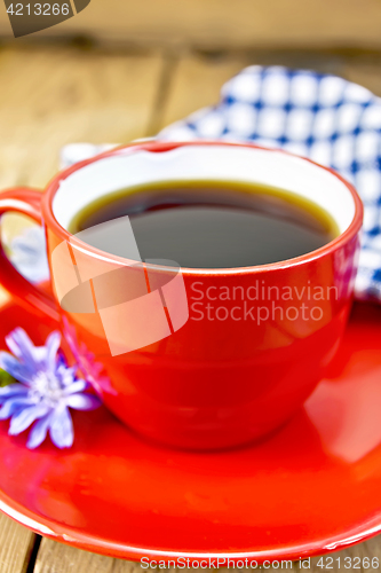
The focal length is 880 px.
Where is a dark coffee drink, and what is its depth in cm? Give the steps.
Location: (215, 222)
Opposite edges: (78, 213), (336, 232)
Size in the image = √((336 - 78)² + (232 - 213)²) = 259 px
True size ≈ 7.7 cm
Depth = focal length · true size / size in the image = 880 · 7.7 / 259 = 26.2 cm
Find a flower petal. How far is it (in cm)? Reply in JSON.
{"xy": [62, 429], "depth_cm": 22.8}
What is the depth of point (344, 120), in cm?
35.4
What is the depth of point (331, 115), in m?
0.362
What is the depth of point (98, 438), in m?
0.232
